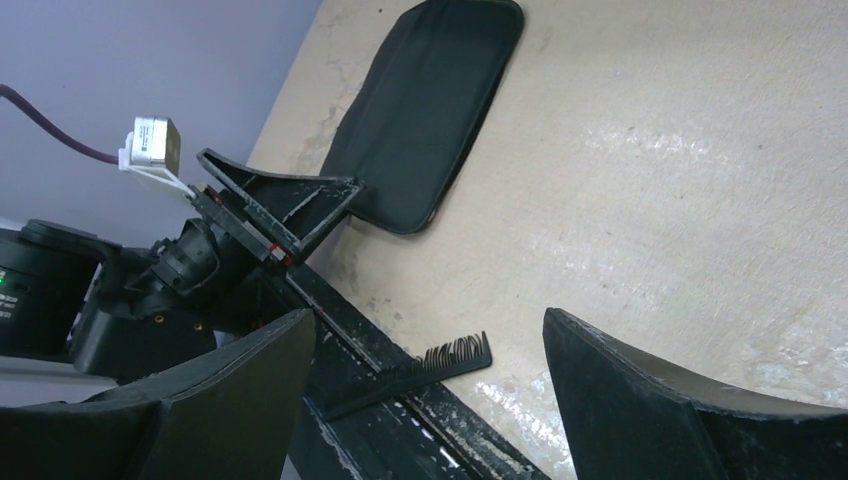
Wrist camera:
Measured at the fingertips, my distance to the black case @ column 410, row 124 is 0.27 meters.
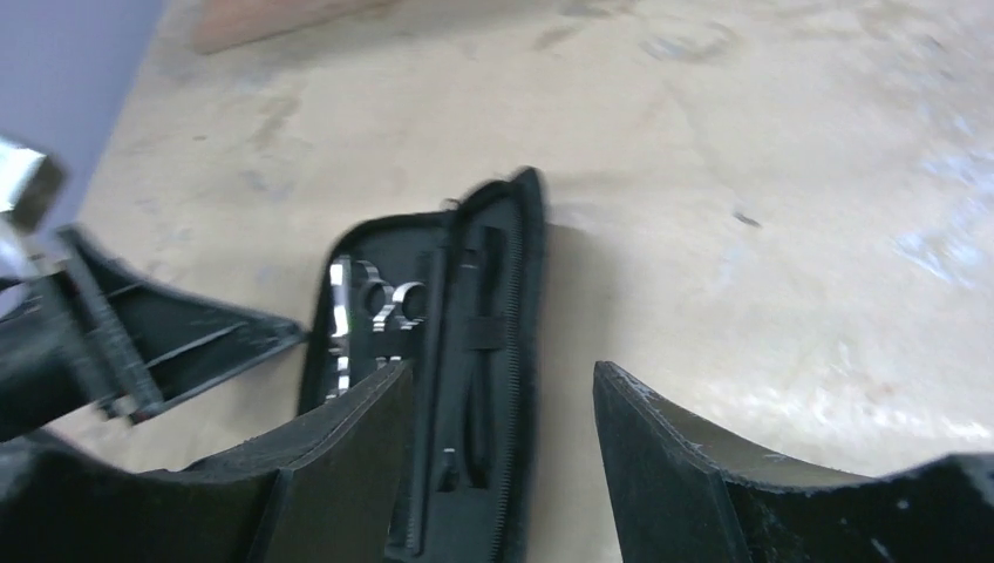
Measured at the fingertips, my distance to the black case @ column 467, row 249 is 0.15 meters.
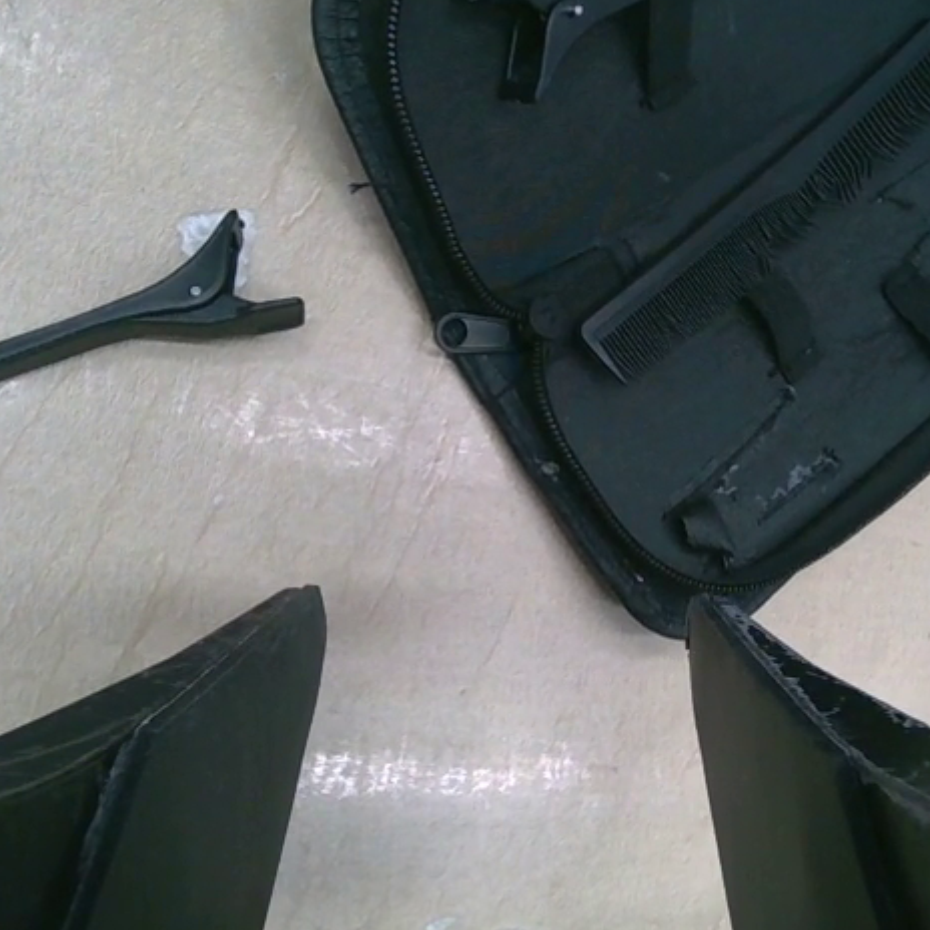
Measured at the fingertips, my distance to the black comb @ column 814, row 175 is 0.17 meters.
